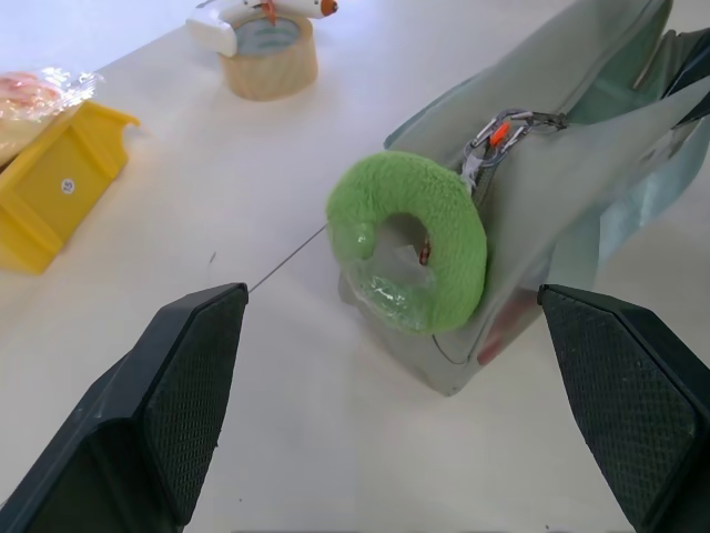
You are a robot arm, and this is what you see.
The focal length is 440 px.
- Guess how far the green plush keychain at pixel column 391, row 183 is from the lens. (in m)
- The green plush keychain at pixel column 391, row 183 lies at roughly 0.164 metres from the camera.
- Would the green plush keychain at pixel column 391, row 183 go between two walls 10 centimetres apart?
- yep
